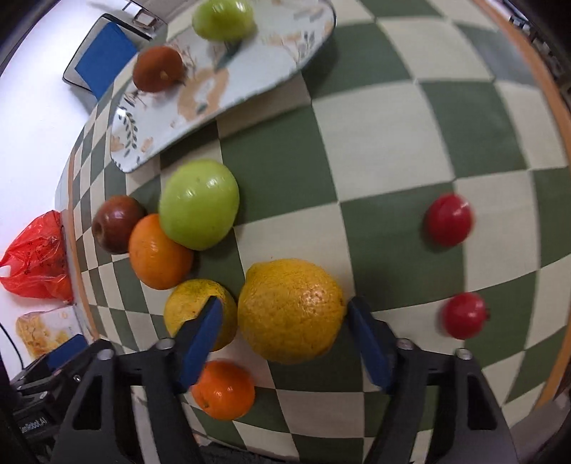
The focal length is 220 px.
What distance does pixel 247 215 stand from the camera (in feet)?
0.530

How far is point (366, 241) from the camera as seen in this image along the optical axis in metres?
0.132

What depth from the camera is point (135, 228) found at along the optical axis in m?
0.154

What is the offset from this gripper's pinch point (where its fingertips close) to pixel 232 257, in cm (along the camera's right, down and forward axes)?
(-4.2, -2.5, 4.1)

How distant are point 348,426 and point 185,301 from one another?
19.0 cm

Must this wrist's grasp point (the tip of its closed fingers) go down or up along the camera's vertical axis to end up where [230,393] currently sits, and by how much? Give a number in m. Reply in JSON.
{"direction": "down", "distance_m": 0.087}

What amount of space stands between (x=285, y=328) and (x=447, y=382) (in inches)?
2.96

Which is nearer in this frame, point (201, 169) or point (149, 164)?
point (201, 169)

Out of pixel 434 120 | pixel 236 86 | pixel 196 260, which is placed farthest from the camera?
pixel 196 260

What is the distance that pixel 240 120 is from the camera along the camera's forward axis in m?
0.155

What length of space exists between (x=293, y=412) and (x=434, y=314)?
159 mm

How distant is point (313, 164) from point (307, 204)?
2.8cm

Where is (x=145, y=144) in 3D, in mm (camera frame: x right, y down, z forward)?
(-152, -108, 190)

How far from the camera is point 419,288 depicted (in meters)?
0.122

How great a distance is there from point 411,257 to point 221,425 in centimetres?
31.0

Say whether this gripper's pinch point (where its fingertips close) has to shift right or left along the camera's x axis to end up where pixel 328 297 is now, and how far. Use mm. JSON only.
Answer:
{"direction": "right", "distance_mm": 20}

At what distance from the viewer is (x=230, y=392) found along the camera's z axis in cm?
14.6

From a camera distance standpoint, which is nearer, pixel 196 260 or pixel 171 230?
pixel 171 230

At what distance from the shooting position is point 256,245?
16.1cm

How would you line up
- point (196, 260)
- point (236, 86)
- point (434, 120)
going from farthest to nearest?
1. point (196, 260)
2. point (236, 86)
3. point (434, 120)

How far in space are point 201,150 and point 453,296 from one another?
22.7cm

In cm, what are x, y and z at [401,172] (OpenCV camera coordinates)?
(7.4, -4.4, 11.9)

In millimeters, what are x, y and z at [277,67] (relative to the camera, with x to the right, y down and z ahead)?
(-5, -132, 127)

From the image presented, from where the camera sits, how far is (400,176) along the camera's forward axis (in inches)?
4.70

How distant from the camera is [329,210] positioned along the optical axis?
13.9 centimetres

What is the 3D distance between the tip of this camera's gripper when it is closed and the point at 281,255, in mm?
38
